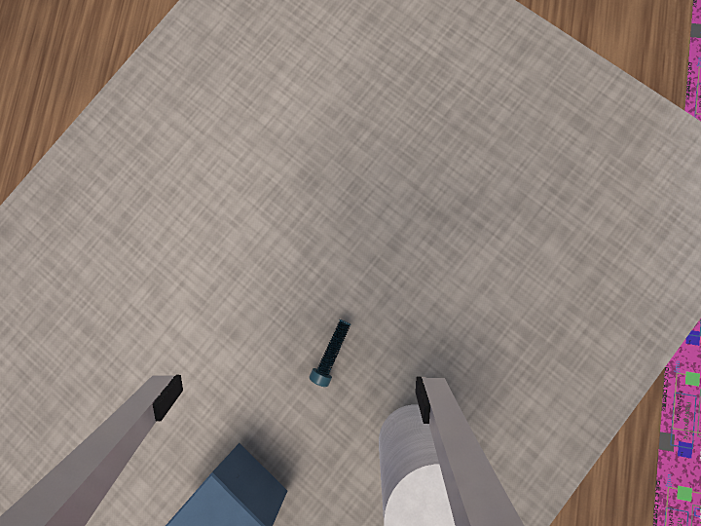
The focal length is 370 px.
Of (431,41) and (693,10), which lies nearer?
(431,41)

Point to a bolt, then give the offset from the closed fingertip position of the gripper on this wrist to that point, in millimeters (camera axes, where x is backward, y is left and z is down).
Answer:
(330, 356), offset (-90, -5, 14)

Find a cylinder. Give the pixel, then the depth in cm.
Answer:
[411, 472], 13.4 cm

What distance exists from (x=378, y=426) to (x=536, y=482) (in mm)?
92

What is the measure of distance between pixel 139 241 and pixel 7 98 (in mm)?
141

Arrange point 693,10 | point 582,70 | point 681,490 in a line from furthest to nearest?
point 693,10, point 681,490, point 582,70

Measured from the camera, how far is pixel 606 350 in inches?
8.20

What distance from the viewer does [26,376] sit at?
224mm

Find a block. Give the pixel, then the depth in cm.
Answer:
(234, 495), 17.4 cm

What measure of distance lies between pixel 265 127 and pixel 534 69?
0.567ft

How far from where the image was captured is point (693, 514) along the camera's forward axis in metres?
0.787

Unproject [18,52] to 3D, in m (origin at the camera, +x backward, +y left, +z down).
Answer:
(-0.250, 0.228, -0.145)

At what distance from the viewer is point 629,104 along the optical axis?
0.730 feet

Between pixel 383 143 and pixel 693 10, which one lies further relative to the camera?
pixel 693 10

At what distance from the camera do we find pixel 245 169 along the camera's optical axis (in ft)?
0.757

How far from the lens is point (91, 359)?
0.223 m

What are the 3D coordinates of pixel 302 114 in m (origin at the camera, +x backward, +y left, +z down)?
(-0.233, 0.031, -0.095)

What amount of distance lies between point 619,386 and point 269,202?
0.230m

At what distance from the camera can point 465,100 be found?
0.748 ft

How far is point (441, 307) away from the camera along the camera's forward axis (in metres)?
0.215
